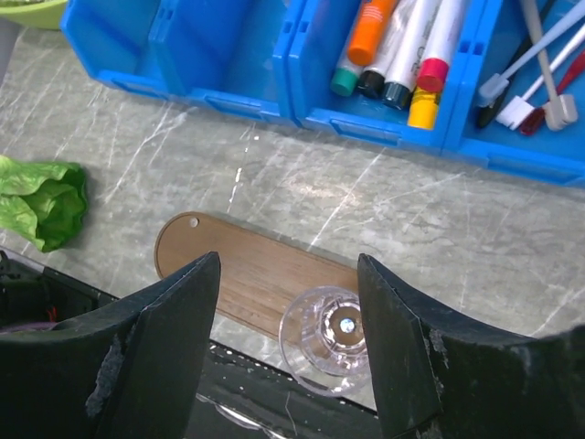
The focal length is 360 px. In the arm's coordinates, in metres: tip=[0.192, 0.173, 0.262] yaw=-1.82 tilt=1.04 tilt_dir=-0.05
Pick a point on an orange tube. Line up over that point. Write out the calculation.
Orange tube: at (368, 22)
Going straight down, the gripper lands at: (371, 264)
Error right in the image: about 0.009 m
Error up in the image: about 0.248 m
Image right, in the arm's axes = (cos(yaw), sin(yaw)) = (cos(-1.82), sin(-1.82)) = (-0.247, -0.969)
Image up, in the arm's axes = (-sin(yaw), cos(yaw)) = (0.969, -0.247)
Move = error right * image right + error up * image up = 0.009 * (-0.247, -0.969) + 0.248 * (0.969, -0.247) = (0.238, -0.070) m
Goal = tip + move = (0.192, 0.173) + (0.238, -0.070) = (0.430, 0.103) m
Length of the move = sqrt(0.238^2 + (-0.070)^2) = 0.248 m
Already lined up (within 0.02 m)? 0.248 >= 0.02, so no
